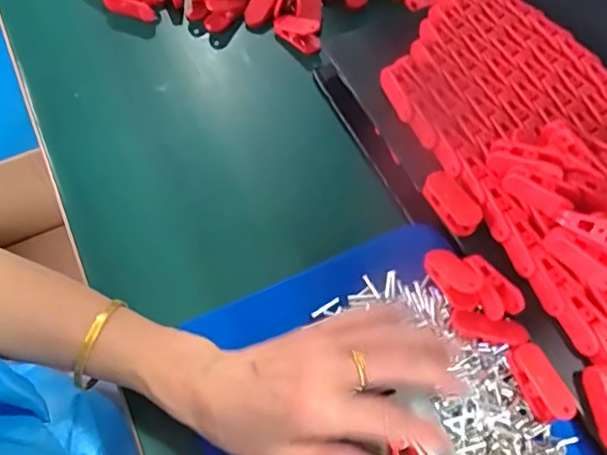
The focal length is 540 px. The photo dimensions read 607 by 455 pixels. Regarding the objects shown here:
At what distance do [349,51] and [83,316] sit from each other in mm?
314

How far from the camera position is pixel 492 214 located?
39.5 centimetres

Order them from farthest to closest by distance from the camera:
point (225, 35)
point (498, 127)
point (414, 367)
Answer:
point (225, 35)
point (498, 127)
point (414, 367)

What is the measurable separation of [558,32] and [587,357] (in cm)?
27.7

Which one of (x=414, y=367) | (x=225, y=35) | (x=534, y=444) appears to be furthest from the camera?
(x=225, y=35)

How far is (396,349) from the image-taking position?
10.67 inches

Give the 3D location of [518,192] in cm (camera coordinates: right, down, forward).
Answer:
(14.7, -2.3, 38.8)

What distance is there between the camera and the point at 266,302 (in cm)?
38.7

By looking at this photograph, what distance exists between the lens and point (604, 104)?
0.45 meters

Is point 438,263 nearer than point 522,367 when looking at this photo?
No

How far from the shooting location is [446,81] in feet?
1.45

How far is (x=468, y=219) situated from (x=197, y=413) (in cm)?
22.8

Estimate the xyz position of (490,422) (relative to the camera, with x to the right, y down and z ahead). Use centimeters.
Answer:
(11.5, 12.1, 33.7)

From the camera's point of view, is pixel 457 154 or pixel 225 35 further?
pixel 225 35

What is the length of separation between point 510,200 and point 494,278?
0.06 m

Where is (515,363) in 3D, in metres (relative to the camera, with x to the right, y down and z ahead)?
(0.135, 0.087, 0.352)

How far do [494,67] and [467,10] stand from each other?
0.216ft

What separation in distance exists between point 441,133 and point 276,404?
25.0 cm

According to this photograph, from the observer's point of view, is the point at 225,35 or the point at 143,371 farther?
the point at 225,35

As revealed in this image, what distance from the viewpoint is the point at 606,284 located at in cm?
35.5

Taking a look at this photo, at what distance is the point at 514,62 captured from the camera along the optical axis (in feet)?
1.50

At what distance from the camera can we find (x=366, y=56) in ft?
1.55

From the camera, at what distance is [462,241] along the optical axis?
406 mm
